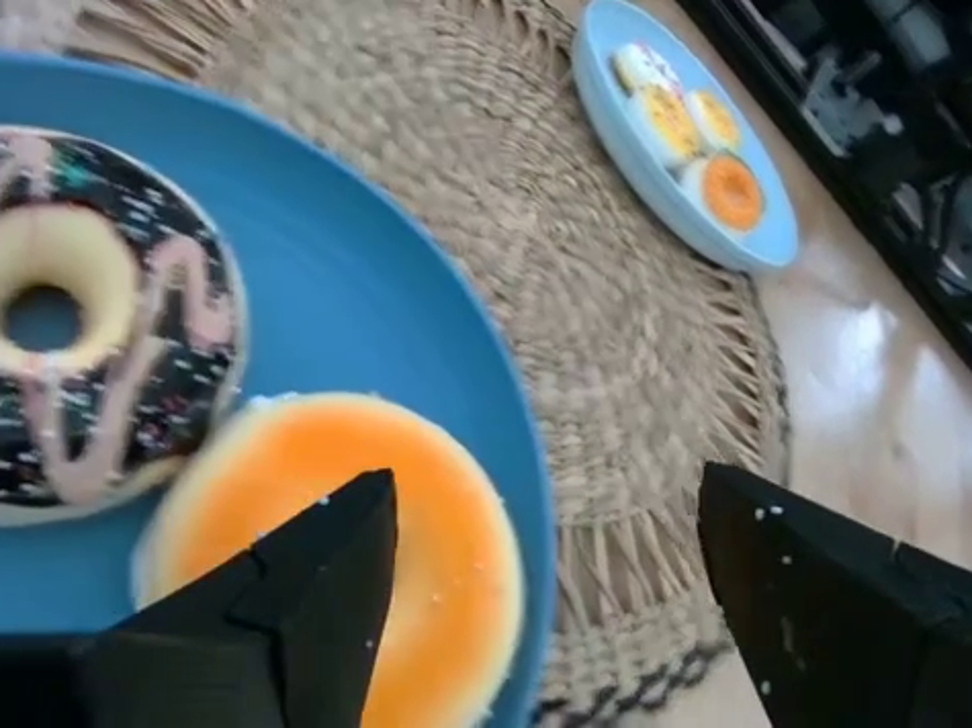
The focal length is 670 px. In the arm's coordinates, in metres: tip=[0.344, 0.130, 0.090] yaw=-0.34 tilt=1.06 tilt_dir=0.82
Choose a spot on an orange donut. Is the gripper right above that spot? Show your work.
Orange donut: pixel (445, 553)
Going straight down, the gripper lands at: (406, 551)
Gap right in the picture: about 0.009 m
Gap up in the picture: about 0.001 m
Picture right, in the arm's axes = (cos(yaw), sin(yaw)) = (cos(-0.34), sin(-0.34)) = (0.943, -0.333)
Picture up, in the arm's axes = (-sin(yaw), cos(yaw)) = (0.333, 0.943)
Move = gap right * picture right + gap up * picture up = 0.009 * (0.943, -0.333) + 0.001 * (0.333, 0.943) = (0.009, -0.002) m
Target = tip + move = (0.344, 0.130) + (0.009, -0.002) = (0.353, 0.128) m
Length of the move = sqrt(0.009^2 + (-0.002)^2) = 0.009 m
Lined up (within 0.02 m)? 0.009 < 0.02, so yes
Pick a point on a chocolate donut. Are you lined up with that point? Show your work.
Chocolate donut: pixel (27, 317)
Going straight down, the gripper lands at: (406, 551)
Gap right in the picture: about -0.082 m
Gap up in the picture: about 0.039 m
Picture right, in the arm's axes = (cos(yaw), sin(yaw)) = (cos(-0.34), sin(-0.34)) = (0.943, -0.333)
Picture up, in the arm's axes = (-sin(yaw), cos(yaw)) = (0.333, 0.943)
Move = gap right * picture right + gap up * picture up = -0.082 * (0.943, -0.333) + 0.039 * (0.333, 0.943) = (-0.064, 0.064) m
Target = tip + move = (0.344, 0.130) + (-0.064, 0.064) = (0.280, 0.194) m
Length of the move = sqrt((-0.064)^2 + 0.064^2) = 0.091 m
Lined up (within 0.02 m)? 0.091 >= 0.02, so no
